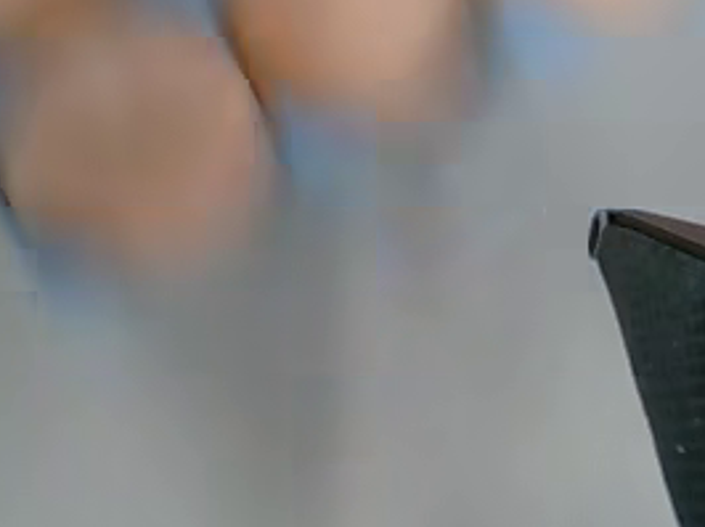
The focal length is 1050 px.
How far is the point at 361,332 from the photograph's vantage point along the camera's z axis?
178 millimetres

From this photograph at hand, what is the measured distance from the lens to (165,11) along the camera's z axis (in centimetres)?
16.0

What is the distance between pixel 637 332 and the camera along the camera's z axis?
10.3 centimetres

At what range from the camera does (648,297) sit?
0.099 meters

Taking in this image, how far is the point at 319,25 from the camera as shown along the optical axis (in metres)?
0.158

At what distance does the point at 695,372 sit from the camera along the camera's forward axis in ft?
0.296

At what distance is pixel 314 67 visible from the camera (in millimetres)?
158

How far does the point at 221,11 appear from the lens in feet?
0.532
